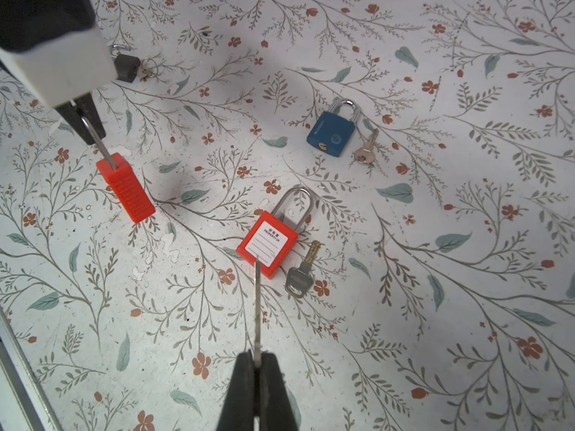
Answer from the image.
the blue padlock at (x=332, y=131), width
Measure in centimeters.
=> About 3.7 cm across.
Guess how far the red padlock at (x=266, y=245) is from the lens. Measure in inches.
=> Around 9.0 in.
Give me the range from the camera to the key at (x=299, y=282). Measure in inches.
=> Estimated at 9.2 in.
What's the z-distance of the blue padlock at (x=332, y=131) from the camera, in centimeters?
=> Maybe 26.1 cm.
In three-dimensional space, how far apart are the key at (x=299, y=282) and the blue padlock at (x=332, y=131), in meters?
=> About 0.145 m, straight-line.
